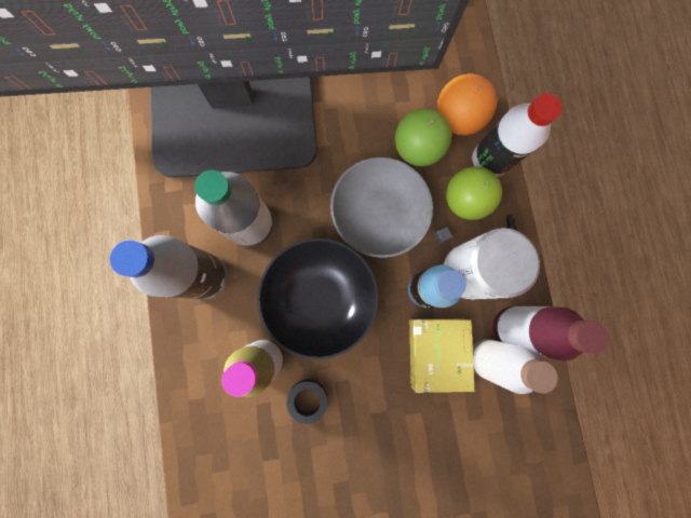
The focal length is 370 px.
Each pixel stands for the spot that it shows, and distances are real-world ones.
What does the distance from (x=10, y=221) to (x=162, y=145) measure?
1.35 meters

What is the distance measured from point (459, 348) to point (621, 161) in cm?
152.6

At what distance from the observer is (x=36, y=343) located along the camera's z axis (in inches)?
52.85

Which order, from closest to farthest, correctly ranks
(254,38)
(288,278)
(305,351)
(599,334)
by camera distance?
(599,334)
(254,38)
(305,351)
(288,278)

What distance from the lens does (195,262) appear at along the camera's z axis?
14.73 inches

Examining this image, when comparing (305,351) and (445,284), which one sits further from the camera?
(305,351)

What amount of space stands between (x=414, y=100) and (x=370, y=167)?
0.416 ft

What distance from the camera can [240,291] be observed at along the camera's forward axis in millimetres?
486

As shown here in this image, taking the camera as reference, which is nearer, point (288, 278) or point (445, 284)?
point (445, 284)

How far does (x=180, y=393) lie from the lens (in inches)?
18.42

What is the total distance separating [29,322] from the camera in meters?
1.35

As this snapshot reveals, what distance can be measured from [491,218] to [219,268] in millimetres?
365

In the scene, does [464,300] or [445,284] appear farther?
[464,300]

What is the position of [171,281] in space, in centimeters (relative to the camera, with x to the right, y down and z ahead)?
(-16.1, 2.0, 34.5)

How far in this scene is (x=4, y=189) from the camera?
140.8cm

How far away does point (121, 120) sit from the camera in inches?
57.42

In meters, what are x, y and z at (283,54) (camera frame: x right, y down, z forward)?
(-0.066, -0.218, 0.398)

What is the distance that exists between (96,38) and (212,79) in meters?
0.11

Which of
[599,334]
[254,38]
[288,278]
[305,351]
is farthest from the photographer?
[288,278]

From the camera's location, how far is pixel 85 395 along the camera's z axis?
1.33 m

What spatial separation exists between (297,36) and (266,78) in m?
0.08

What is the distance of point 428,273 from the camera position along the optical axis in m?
0.42

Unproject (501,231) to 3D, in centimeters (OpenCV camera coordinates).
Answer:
(16.6, -2.9, 39.6)
